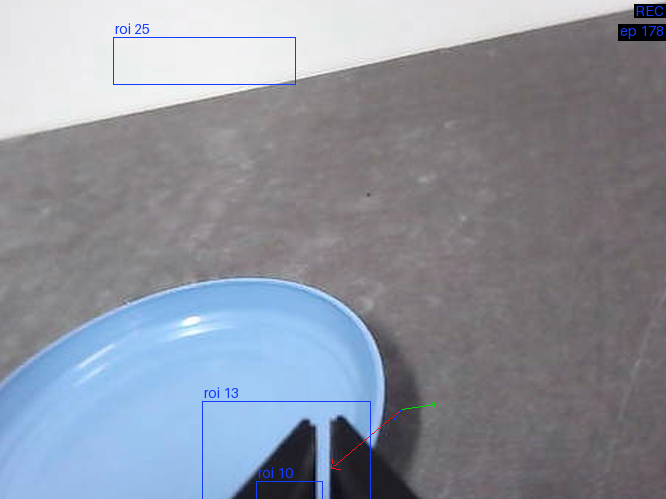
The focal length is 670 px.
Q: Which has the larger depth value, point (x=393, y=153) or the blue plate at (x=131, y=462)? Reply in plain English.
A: Comparing how far point (x=393, y=153) and the blue plate at (x=131, y=462) are from the camera, the farther is point (x=393, y=153).
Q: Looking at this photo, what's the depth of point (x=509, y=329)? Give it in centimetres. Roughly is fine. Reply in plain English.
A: The z-distance from the camera to point (x=509, y=329) is 31cm.
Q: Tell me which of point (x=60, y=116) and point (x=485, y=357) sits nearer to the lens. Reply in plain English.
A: Looking at point (x=60, y=116) and point (x=485, y=357), what sits nearer the lens is point (x=485, y=357).
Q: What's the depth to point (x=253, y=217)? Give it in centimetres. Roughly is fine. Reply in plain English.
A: The photo places point (x=253, y=217) at a depth of 47cm.
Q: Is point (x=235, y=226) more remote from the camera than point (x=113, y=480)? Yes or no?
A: yes
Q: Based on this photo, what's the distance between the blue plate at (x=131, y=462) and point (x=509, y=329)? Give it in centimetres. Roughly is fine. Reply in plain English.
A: The estimated distance from point (x=509, y=329) to the blue plate at (x=131, y=462) is 18cm.
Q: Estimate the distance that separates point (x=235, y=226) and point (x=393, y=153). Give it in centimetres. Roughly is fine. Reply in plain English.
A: The straight-line distance between point (x=235, y=226) and point (x=393, y=153) is 13cm.
